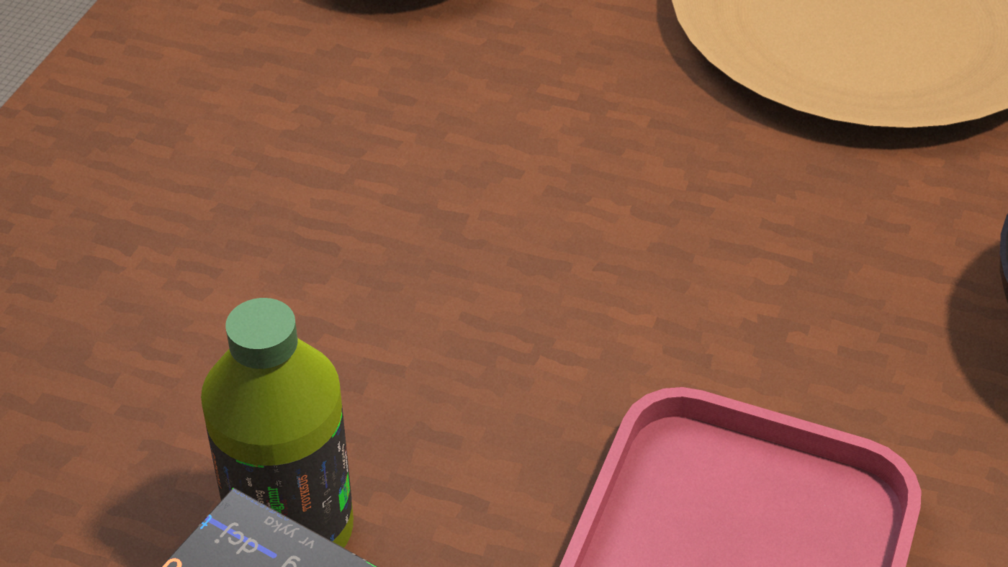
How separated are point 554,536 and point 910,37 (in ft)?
1.55

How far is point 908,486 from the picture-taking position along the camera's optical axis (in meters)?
0.79

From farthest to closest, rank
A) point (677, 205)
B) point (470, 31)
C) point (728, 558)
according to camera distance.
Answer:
point (470, 31), point (677, 205), point (728, 558)

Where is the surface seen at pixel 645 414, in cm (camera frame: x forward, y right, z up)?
(82.9, 7.4, -6.8)

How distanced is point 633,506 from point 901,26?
17.56 inches

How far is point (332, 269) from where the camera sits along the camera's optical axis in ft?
3.02

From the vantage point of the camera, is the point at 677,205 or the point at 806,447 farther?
the point at 677,205

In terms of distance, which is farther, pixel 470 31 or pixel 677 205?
pixel 470 31

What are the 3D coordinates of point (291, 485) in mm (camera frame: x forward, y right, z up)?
(724, -97, -92)

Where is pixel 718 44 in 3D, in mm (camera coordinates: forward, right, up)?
(1043, 141, 157)

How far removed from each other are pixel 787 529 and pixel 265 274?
1.085 ft

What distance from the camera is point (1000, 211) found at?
0.96 m

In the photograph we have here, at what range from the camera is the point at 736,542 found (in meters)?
0.79

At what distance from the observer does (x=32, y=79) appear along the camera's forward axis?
103.7 centimetres

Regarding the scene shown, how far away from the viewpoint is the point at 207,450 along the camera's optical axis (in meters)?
0.83

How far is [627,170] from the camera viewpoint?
981 mm

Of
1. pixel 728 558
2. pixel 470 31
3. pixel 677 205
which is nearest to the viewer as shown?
pixel 728 558

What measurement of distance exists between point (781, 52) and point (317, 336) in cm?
38.2

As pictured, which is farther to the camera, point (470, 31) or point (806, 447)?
point (470, 31)

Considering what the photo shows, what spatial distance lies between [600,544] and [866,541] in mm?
132

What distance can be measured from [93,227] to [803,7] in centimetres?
49.7

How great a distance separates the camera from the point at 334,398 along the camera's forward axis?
2.352 feet

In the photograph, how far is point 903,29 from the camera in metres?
1.07
